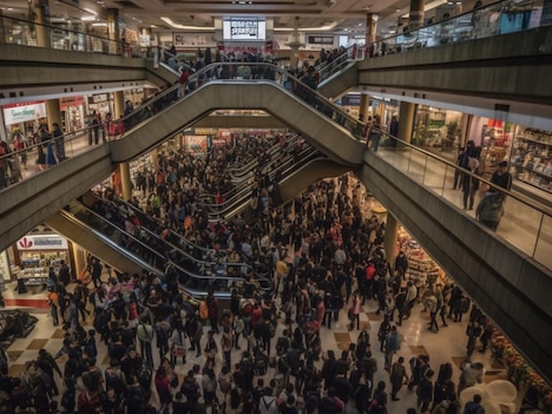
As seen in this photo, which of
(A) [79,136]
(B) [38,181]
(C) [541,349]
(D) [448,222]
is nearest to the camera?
(C) [541,349]

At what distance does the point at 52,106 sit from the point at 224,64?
686 cm

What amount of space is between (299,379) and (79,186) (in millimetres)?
8137

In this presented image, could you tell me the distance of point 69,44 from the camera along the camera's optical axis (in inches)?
562

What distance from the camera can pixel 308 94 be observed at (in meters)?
14.5

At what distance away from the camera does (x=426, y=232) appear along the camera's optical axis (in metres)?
9.77

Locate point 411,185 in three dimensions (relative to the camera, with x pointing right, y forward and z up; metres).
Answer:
(3.06, 10.42, 0.48)

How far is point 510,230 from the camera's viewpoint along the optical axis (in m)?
6.81

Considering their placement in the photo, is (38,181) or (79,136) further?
(79,136)

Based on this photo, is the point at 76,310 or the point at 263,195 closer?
the point at 76,310

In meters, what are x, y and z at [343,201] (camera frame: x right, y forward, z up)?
(2.97, 19.93, 0.26)

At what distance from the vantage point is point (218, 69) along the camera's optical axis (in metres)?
14.9

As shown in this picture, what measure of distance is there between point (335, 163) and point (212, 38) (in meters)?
24.3

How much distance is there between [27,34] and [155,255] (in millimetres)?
7174

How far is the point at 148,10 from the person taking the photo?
23.0 meters

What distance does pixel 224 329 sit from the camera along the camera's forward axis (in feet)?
34.0

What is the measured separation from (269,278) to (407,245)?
212 inches

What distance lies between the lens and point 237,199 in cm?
1932

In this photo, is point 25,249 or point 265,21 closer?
point 25,249

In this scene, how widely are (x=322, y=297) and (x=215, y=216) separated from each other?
8145 millimetres

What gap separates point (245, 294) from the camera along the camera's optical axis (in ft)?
38.7

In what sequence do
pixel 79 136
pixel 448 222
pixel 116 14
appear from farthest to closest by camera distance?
pixel 116 14 > pixel 79 136 > pixel 448 222

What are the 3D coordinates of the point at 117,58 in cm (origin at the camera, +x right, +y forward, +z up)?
(-681, 1859, 637)
